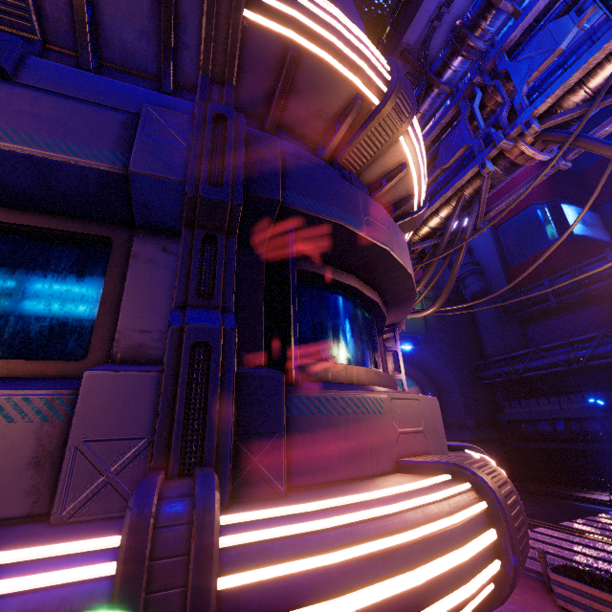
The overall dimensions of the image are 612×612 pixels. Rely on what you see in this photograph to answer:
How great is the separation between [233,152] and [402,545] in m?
2.86

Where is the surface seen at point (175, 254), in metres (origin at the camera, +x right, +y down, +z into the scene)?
(-1.19, -0.46, 2.78)

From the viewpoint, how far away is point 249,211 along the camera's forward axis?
2.75 metres

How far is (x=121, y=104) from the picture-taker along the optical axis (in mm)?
2658

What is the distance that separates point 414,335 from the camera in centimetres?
2964

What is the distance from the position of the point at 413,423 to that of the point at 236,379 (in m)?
1.84

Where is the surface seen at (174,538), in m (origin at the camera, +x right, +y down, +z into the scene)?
(-0.48, 0.86, 1.12)

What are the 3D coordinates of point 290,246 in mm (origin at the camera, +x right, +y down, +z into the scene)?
(-151, -571, 2926)

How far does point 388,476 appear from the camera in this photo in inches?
94.7

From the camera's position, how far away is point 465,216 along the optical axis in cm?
933

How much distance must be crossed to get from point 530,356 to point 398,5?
27.0m

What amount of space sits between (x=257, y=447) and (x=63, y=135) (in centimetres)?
277

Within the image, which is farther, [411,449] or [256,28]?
[256,28]

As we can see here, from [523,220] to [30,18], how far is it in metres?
41.3

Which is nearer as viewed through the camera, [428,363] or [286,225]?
[286,225]

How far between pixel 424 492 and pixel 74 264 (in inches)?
130

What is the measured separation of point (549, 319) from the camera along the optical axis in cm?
2948

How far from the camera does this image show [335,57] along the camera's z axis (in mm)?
3273

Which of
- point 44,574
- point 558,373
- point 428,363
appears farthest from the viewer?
point 428,363

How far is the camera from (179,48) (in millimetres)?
2967

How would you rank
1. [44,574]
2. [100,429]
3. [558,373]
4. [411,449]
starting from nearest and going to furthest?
[44,574] → [100,429] → [411,449] → [558,373]

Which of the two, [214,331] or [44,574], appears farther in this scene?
[214,331]

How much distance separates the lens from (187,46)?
296cm
